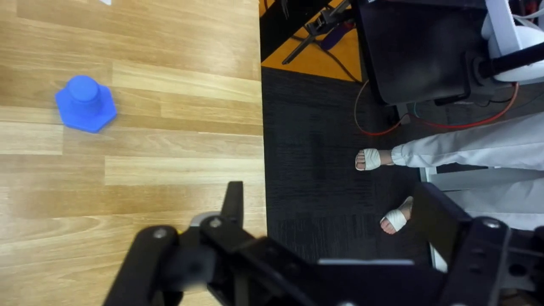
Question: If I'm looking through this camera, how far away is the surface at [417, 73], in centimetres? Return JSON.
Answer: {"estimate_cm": 51.6}

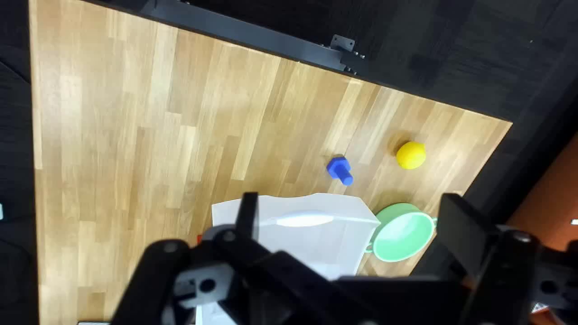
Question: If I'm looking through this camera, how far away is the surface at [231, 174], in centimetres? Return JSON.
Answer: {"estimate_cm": 64.1}

